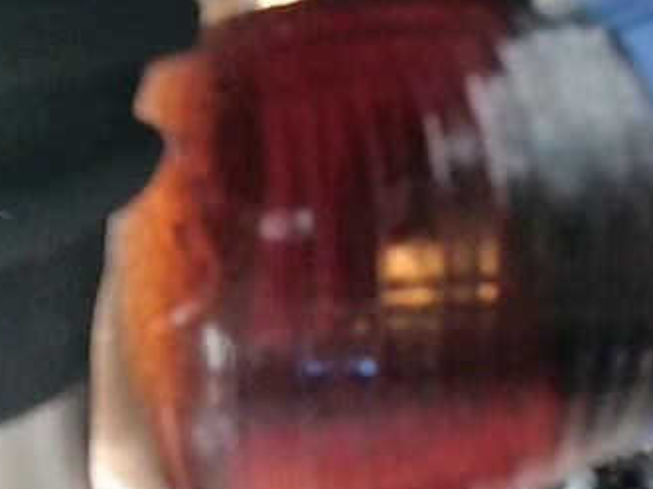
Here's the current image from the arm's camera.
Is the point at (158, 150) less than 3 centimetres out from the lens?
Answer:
No
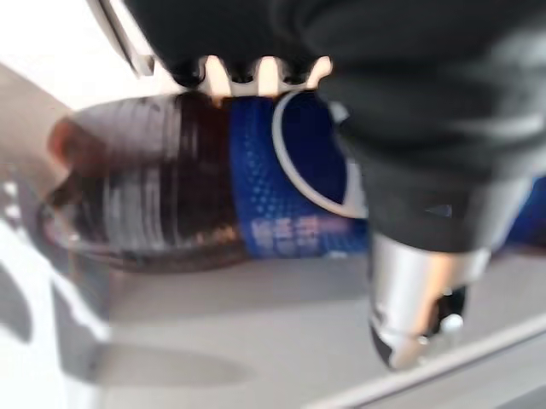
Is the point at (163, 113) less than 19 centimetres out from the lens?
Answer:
Yes
